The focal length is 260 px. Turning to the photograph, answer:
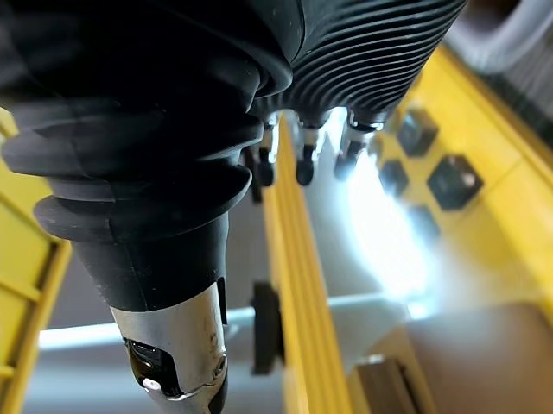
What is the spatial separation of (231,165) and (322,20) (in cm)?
4.0

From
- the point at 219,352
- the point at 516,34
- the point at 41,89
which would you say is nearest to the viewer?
the point at 41,89

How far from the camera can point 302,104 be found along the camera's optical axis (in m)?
0.097

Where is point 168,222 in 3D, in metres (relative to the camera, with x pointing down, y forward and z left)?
(0.001, 0.056, 0.022)

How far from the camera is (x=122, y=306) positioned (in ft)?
0.220

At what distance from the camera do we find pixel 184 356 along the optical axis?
0.078 m

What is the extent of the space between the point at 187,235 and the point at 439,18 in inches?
3.48

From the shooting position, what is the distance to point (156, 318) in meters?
0.069

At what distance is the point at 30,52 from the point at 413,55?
0.093 m

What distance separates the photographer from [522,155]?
56.3cm

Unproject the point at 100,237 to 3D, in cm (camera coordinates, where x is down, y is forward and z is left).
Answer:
(0.4, 5.5, 3.5)

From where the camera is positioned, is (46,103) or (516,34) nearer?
(46,103)

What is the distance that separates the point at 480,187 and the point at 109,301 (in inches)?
29.14

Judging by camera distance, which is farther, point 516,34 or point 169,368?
point 516,34

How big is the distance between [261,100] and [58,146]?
6.1 centimetres

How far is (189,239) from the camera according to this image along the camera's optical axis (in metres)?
0.062

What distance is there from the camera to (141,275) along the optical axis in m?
0.062

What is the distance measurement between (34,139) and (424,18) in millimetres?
95

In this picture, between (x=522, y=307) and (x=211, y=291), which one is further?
(x=522, y=307)

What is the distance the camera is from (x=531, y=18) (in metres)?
0.212

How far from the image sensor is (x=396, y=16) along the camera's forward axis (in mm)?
68

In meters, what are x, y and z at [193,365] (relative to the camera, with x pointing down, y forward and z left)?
(0.046, 0.081, 0.024)

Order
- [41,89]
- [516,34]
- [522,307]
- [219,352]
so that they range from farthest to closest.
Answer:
[522,307] > [516,34] > [219,352] > [41,89]
